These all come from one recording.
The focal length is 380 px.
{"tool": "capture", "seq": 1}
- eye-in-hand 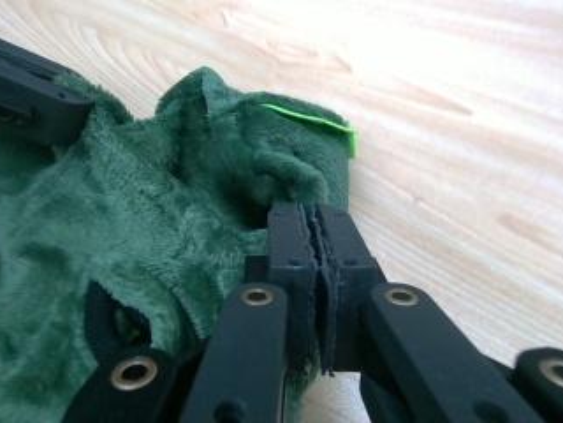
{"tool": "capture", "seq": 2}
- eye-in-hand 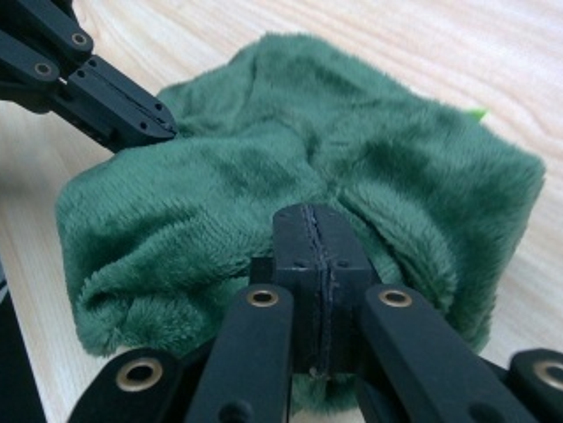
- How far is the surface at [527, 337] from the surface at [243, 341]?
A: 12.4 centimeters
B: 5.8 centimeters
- A: 12.4 centimeters
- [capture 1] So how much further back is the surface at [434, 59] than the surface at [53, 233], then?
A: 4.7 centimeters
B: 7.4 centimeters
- B: 7.4 centimeters
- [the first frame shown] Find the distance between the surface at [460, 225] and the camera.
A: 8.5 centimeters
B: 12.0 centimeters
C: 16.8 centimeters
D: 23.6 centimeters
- C: 16.8 centimeters
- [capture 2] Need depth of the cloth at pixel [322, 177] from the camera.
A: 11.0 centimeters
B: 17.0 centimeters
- A: 11.0 centimeters
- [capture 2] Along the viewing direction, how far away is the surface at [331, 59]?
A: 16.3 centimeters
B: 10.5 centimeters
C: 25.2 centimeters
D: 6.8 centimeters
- A: 16.3 centimeters
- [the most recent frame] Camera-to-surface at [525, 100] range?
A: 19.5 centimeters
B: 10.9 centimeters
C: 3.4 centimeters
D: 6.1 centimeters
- A: 19.5 centimeters
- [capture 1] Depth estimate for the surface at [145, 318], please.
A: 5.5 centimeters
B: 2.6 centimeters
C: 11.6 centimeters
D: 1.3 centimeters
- C: 11.6 centimeters
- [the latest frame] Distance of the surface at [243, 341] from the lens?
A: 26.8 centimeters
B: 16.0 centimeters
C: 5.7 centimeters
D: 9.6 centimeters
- C: 5.7 centimeters
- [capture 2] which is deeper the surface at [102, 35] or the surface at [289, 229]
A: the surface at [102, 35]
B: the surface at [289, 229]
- A: the surface at [102, 35]
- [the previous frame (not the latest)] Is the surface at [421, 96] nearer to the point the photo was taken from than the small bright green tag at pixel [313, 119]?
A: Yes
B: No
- B: No
